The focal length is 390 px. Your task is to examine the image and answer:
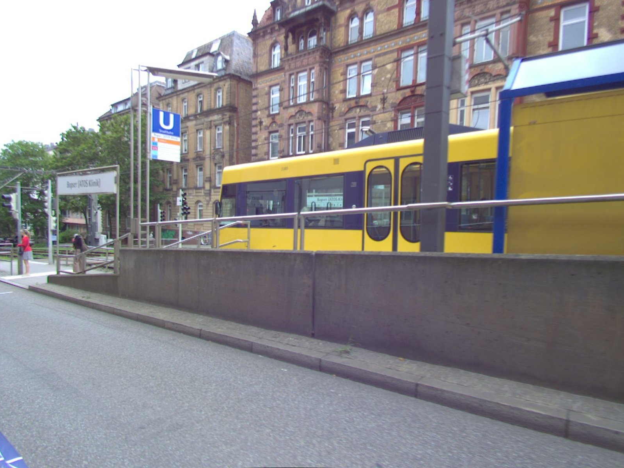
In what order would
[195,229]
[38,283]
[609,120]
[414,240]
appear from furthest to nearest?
[195,229] → [38,283] → [414,240] → [609,120]

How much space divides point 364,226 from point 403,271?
4012 mm

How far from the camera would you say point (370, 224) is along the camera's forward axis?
26.7 feet

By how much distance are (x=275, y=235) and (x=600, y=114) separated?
23.3 feet

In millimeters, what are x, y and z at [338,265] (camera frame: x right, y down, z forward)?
(313, 368, 4656)

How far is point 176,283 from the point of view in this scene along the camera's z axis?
22.4 feet

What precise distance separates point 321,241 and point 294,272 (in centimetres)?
372

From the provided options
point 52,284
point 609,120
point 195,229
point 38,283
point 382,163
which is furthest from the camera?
point 195,229

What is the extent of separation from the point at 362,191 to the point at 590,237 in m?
4.88

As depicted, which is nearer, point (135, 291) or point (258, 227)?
point (135, 291)

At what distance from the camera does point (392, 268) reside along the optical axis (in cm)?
423

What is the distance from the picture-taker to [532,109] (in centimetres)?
376

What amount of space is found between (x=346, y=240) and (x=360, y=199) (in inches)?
36.5

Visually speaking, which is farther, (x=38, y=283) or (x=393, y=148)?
(x=38, y=283)

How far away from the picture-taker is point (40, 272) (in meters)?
15.1

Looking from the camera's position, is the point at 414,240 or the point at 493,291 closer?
the point at 493,291

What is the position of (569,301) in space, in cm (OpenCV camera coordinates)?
(210, 53, 330)

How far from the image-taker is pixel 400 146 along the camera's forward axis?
24.9 feet

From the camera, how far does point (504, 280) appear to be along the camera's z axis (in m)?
3.58

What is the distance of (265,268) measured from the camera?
17.7ft

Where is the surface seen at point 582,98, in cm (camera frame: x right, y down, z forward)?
(233, -114, 349)

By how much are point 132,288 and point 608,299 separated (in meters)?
7.59

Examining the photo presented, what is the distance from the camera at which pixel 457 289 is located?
149 inches
